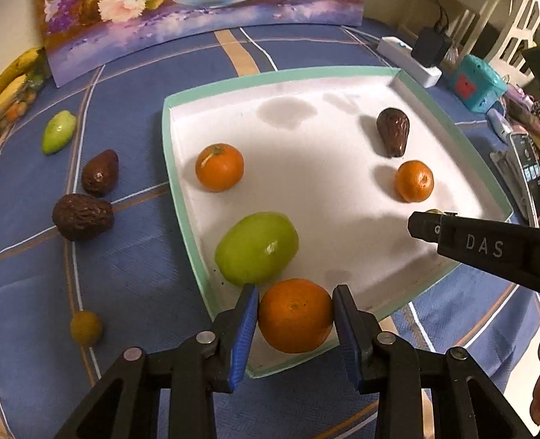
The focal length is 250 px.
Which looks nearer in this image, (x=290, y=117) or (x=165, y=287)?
(x=165, y=287)

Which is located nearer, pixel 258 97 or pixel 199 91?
pixel 199 91

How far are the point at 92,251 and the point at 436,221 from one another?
247 mm

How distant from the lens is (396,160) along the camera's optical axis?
21.4 cm

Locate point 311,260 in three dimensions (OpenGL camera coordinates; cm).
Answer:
(2.9, -2.8, -16.8)

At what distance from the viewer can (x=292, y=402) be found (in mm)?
126

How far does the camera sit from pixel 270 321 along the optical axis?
0.109m

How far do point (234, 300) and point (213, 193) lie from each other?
0.266 feet

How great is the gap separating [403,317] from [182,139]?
0.234 meters

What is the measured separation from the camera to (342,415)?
12.1cm

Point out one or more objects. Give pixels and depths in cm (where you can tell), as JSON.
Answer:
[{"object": "green fruit", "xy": [59, 131]}, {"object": "small yellow fruit", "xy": [85, 328]}, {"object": "orange", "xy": [295, 314], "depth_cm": 10.6}]

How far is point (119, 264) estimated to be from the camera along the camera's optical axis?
160 mm

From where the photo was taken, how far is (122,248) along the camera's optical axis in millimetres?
165

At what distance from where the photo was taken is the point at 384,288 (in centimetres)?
16.2

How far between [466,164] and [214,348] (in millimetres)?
300

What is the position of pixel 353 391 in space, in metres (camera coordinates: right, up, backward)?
(0.053, -0.114, -0.129)

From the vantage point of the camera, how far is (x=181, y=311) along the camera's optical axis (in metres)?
0.150

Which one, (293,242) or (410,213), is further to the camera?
(410,213)
